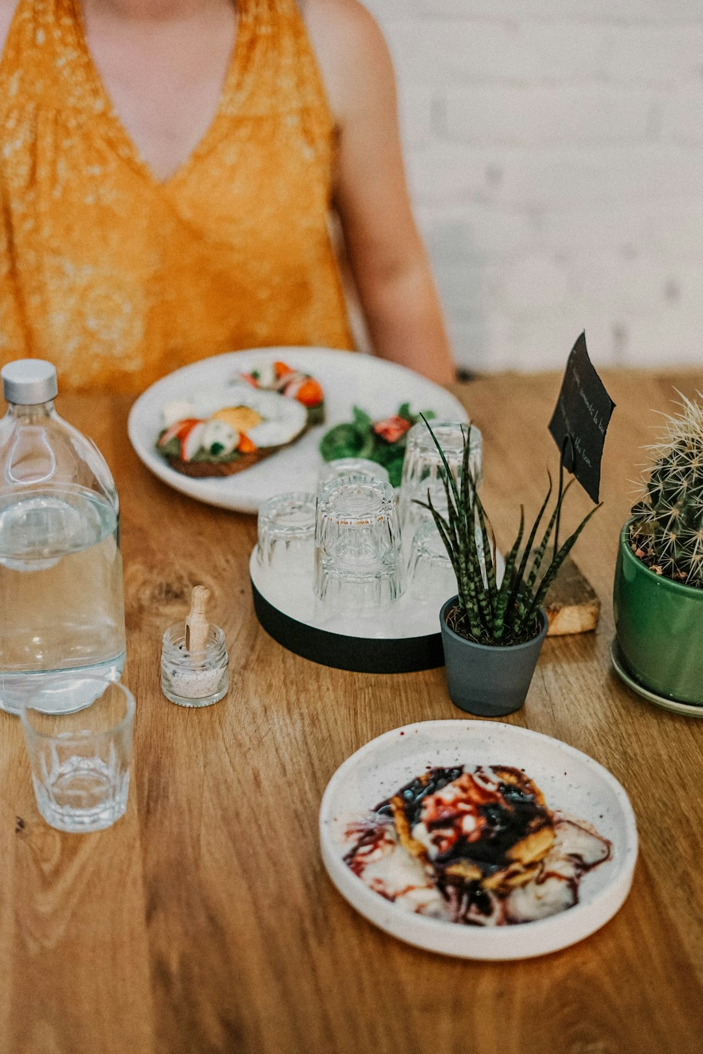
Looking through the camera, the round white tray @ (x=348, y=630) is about 98.6 centimeters away.
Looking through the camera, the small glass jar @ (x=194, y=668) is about 95.2 centimeters away.
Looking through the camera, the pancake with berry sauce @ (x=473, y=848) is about 82.5 centimeters away.
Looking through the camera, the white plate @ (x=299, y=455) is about 126.7 centimeters away.
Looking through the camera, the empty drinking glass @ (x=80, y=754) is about 86.1 centimeters away.
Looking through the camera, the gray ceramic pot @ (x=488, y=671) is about 93.5 centimeters away.
